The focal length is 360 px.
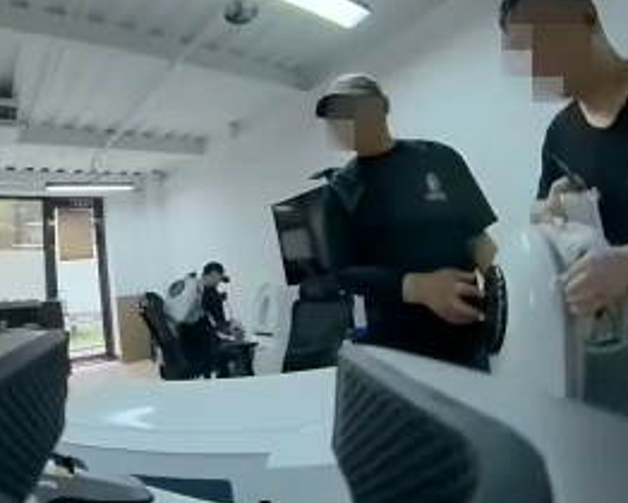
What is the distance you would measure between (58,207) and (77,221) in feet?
0.921

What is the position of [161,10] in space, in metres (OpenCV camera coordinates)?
(-0.924, -1.546, 1.843)

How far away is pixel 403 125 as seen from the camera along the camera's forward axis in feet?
8.376

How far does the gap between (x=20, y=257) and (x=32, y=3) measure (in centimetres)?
276.8

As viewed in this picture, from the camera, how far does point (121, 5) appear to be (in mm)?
1678

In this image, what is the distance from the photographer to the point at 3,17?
1276mm

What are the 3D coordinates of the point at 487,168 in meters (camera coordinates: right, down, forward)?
(1.105, -0.467, 2.268)

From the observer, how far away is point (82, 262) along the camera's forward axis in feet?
11.408

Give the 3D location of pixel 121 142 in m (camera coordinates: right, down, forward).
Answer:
(-1.910, -1.048, 3.150)

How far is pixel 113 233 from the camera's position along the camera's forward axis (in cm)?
372.5

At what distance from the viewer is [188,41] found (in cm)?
221.3

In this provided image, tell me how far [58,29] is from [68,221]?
245.1 cm

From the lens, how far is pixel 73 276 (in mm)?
3418

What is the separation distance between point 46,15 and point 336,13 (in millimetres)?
1802

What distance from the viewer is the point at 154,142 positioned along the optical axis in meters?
3.406

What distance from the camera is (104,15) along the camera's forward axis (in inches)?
67.24
